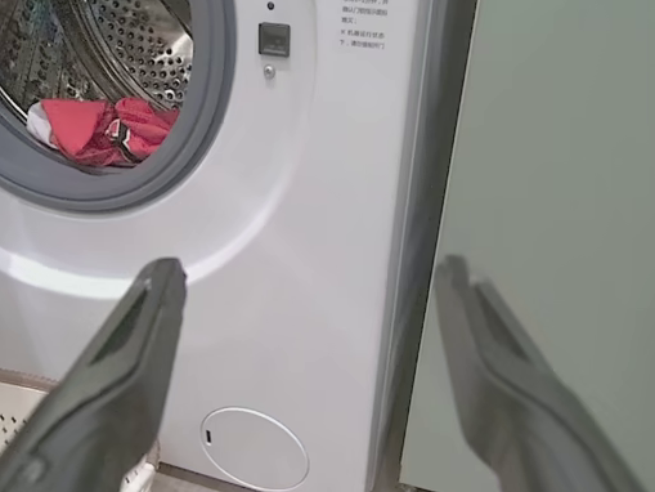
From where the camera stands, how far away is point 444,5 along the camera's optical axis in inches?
16.06

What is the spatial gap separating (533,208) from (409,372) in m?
0.217

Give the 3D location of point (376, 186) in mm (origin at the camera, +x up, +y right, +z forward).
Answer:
(43, 35, 460)

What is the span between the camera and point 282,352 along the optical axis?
0.564 metres

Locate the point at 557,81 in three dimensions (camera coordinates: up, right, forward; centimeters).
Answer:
(10.6, 14.8, 40.8)

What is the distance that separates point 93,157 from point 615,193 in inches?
18.49

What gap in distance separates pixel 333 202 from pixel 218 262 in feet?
0.411

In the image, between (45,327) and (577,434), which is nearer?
(577,434)

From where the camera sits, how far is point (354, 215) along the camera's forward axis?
0.477 meters

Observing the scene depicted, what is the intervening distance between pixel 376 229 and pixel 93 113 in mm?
324

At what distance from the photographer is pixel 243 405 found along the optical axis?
0.612 m

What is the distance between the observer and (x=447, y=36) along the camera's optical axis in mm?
422

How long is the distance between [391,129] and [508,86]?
0.267 ft

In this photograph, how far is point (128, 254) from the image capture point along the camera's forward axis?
0.581 metres

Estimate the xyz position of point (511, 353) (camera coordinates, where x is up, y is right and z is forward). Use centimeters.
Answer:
(-1.5, 2.5, 8.8)

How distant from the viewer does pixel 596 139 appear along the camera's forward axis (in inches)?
16.52

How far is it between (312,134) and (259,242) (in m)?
0.107

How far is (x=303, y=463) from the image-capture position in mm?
633

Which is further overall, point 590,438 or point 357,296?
point 357,296

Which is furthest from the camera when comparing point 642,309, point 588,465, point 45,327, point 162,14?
point 162,14

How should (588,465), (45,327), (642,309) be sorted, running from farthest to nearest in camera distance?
(45,327) > (642,309) > (588,465)

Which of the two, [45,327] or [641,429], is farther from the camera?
[45,327]

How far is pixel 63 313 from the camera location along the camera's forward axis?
61.7 centimetres
